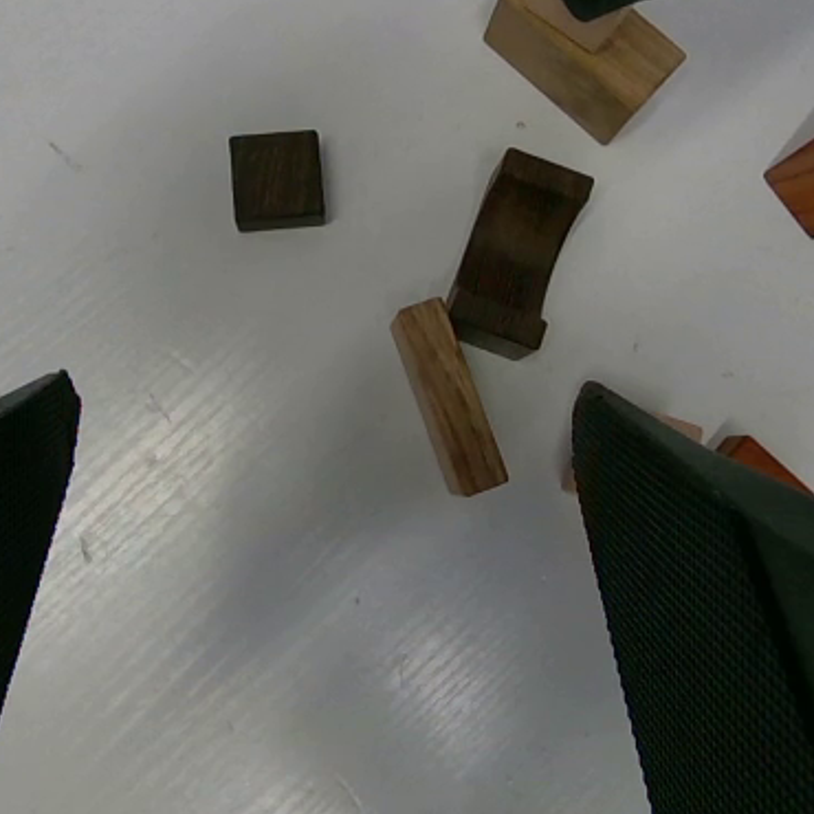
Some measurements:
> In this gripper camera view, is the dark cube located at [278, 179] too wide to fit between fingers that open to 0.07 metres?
no
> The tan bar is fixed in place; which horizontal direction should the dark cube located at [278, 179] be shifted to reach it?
right
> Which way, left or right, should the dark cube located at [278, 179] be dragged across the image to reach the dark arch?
right
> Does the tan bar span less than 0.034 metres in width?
yes
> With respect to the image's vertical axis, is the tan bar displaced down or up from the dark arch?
down
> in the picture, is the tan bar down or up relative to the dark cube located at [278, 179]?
down
